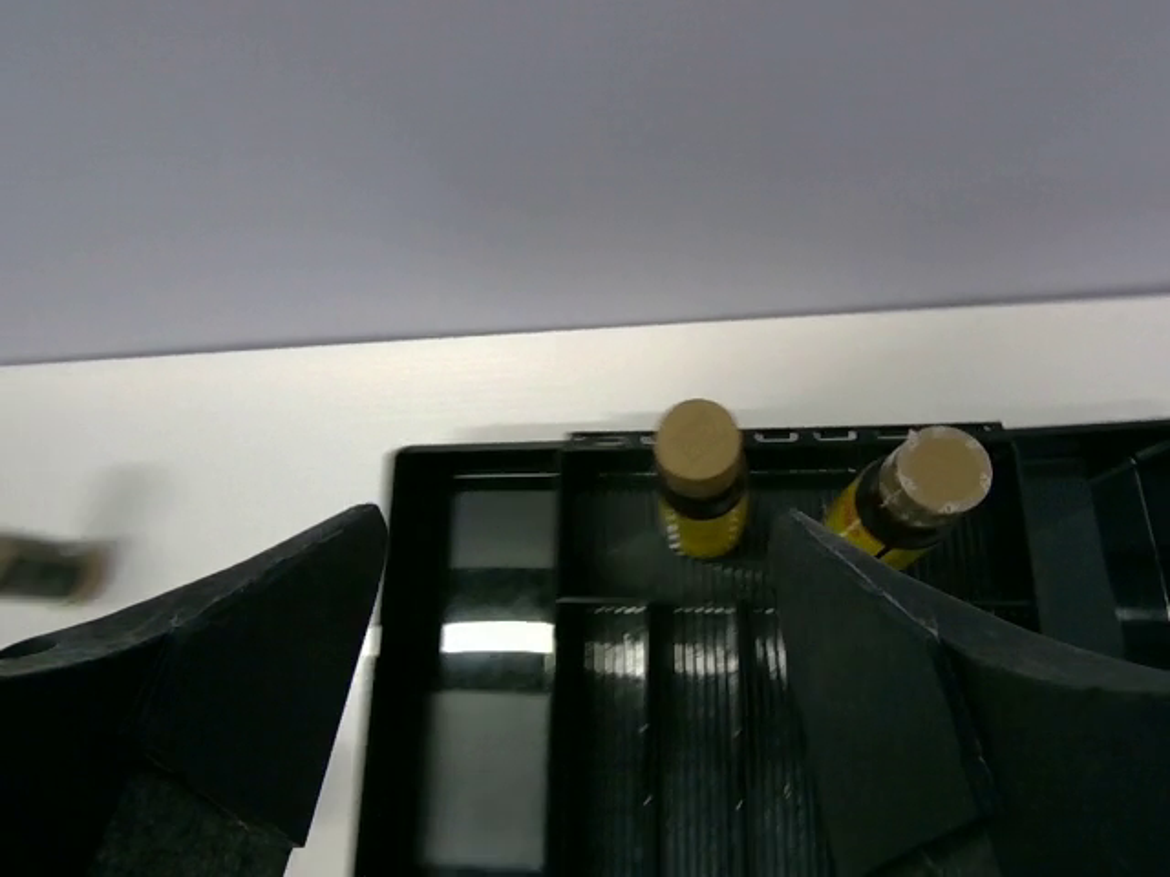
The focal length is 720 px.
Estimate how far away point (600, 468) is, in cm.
37.6
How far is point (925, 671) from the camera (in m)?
0.077
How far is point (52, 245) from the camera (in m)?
0.353
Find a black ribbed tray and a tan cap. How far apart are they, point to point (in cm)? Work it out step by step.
Black ribbed tray: pixel (582, 711), depth ≈ 35.7 cm
Tan cap: pixel (701, 439), depth ≈ 23.0 cm
Difference in the image plane ≈ 14.2 cm
Depth difference = 35.7 − 23.0 = 12.7 cm
Total distance = √(difference in the image plane² + depth difference²) = √(14.2² + 12.7²) = 19.1 cm
